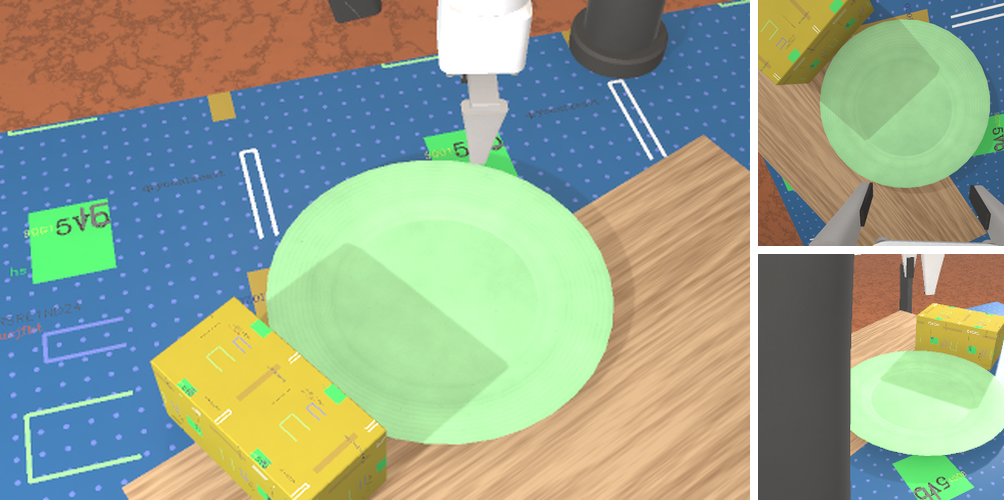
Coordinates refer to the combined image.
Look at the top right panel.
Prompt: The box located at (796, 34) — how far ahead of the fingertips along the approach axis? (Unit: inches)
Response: 4.3 in

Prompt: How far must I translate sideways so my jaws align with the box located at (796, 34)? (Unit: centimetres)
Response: 13.2 cm left

